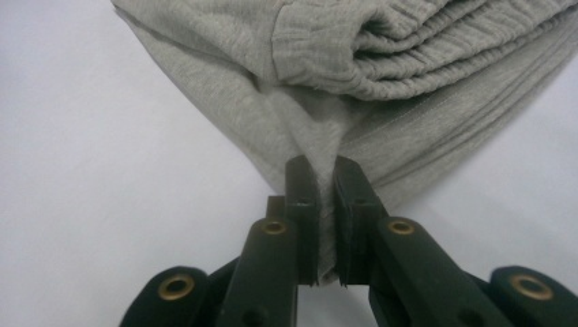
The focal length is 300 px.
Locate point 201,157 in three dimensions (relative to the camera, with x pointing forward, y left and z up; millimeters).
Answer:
(133, 39, 3)

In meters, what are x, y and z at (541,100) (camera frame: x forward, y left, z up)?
(0.121, -0.105, 0.026)

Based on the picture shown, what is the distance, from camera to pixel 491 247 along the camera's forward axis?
0.360 feet

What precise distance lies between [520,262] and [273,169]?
0.096m

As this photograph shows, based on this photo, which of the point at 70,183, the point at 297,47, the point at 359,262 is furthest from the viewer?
the point at 70,183

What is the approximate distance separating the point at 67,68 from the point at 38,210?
3.23 inches

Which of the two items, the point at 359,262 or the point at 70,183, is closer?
the point at 359,262

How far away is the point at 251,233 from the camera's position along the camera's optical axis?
7.0 centimetres

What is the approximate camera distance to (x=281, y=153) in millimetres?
107

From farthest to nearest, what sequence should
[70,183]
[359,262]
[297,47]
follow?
[70,183] → [297,47] → [359,262]

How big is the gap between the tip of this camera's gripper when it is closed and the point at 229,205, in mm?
36

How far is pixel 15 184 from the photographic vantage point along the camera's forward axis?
131mm

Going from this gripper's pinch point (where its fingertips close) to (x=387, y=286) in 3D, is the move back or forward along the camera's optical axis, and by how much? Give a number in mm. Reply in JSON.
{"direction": "back", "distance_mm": 44}

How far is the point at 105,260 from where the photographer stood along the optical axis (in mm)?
114

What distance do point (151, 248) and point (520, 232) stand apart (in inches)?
5.58

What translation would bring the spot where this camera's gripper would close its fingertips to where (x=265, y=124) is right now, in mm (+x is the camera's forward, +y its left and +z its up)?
(3, 18, 24)

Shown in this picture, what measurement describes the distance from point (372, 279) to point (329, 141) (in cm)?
4.8

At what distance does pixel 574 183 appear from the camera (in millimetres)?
119

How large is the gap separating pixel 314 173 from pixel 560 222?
0.099 meters

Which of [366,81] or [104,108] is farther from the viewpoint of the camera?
[104,108]

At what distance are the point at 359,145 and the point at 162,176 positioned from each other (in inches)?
3.33

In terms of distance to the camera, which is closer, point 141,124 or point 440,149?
point 440,149

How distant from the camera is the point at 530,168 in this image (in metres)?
0.122

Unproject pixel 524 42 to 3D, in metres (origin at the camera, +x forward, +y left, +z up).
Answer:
(0.139, -0.112, 0.057)

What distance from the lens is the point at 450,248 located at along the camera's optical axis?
0.110 meters

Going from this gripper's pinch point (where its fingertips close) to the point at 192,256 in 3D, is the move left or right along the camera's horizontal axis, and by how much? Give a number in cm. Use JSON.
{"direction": "left", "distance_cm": 4.6}

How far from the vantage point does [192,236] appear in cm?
11.7
